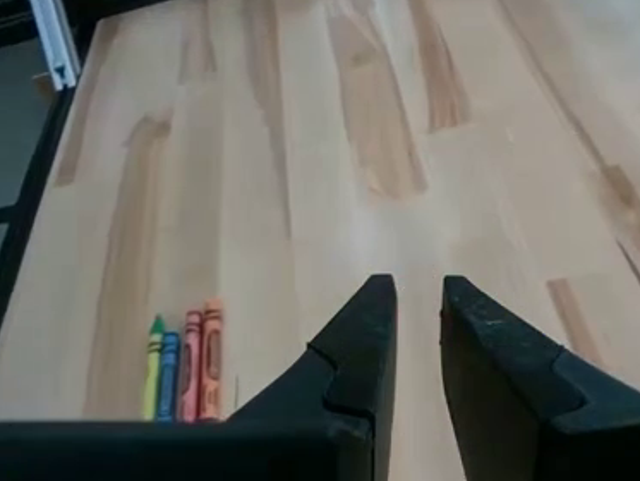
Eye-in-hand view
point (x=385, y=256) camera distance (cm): 31.4
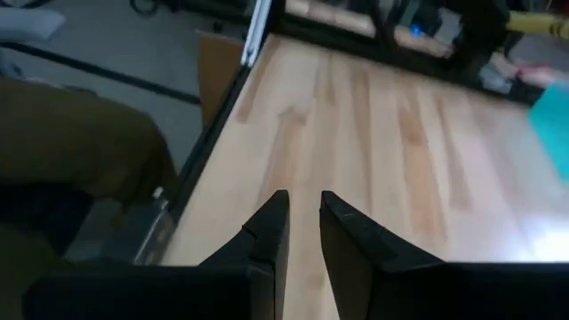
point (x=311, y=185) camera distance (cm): 32.0
